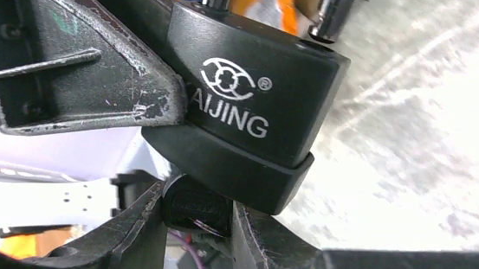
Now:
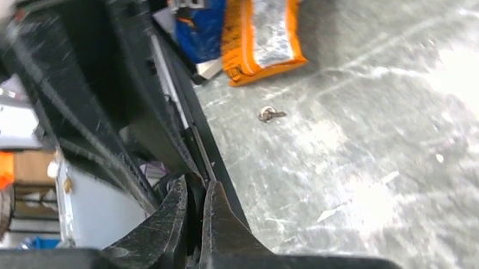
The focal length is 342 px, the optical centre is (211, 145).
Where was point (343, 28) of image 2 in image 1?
[350, 58]
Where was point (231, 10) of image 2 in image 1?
hidden
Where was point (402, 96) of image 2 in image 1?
[434, 119]
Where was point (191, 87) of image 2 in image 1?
hidden
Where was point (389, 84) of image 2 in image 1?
[415, 107]
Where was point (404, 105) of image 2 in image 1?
[439, 129]
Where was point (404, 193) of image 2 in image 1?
[464, 234]
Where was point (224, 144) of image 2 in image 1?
hidden
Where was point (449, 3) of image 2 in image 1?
[465, 11]
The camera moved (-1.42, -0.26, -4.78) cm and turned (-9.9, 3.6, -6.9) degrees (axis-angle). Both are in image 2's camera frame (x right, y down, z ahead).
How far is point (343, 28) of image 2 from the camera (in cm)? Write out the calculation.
Match in image 1: (350, 58)
Lens distortion: small
Corrected for the turn = (350, 58) rotated by (9.9, -3.6, 6.9) degrees = (346, 12)
Disparity in y = 12 - 28 = -16 px
Pixels from centre = 12 - 145 = -133 px
Depth = (focal length * move down - pixels from centre * move ahead) / disparity = (342 * (-0.26) - (-133) * (-4.78)) / (-16) = (-88.92 - 635.74) / (-16) = -724.66 / (-16) = 45.3 cm
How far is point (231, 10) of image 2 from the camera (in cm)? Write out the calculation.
Match in image 1: hidden, so can't triangulate
Depth: about 52.6 cm
